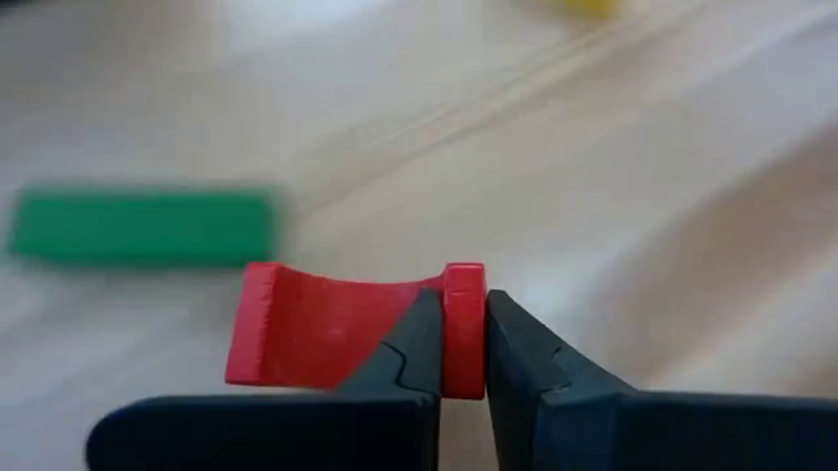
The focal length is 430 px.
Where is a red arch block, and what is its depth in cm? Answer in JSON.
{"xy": [333, 326], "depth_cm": 10.4}
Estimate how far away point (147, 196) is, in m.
0.131
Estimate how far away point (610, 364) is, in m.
0.145
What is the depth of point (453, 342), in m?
0.090
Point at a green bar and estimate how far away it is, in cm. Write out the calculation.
Location: (144, 225)
Opposite edges: (143, 266), (144, 186)
Apparent size = sqrt((144 - 143)^2 + (266 - 186)^2) = 80 px
Actual size ≈ 2.5 cm
Depth = focal length * actual size / apparent size = 430 * 2.5 / 80 = 13.4 cm
